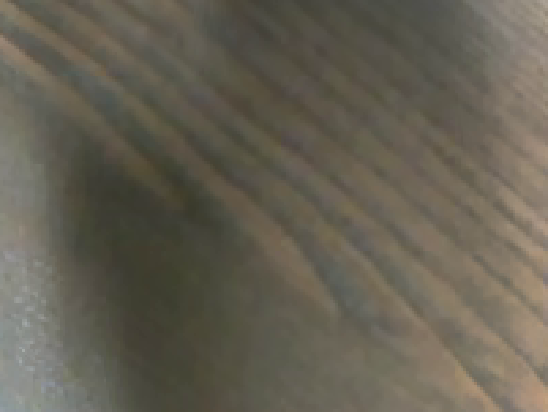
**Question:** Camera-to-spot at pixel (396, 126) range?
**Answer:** 29.6 cm

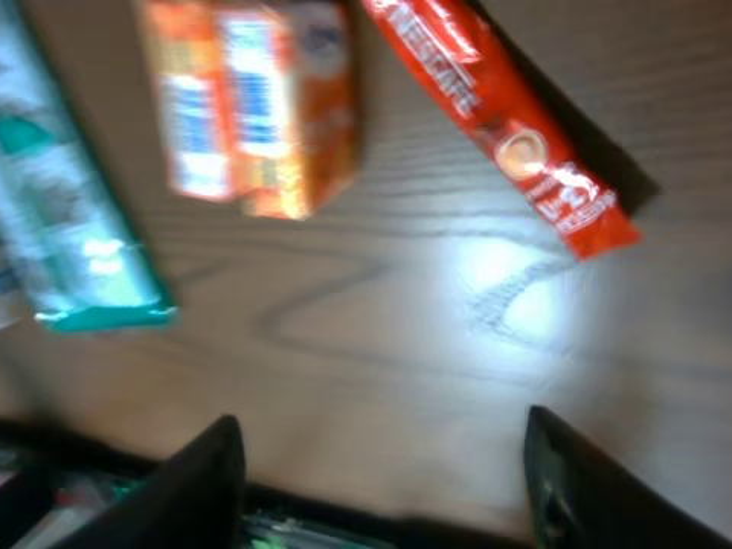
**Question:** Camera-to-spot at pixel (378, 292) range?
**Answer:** 26.2 cm

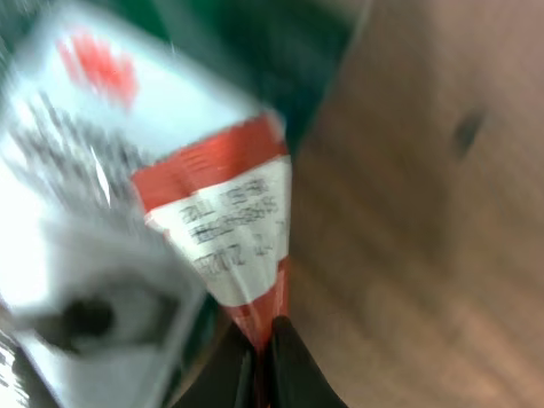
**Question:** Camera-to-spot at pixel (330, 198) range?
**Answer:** 12.3 cm

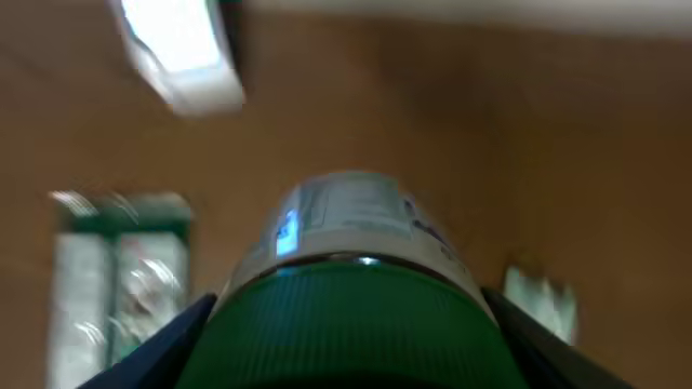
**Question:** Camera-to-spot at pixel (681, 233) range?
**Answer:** 41.8 cm

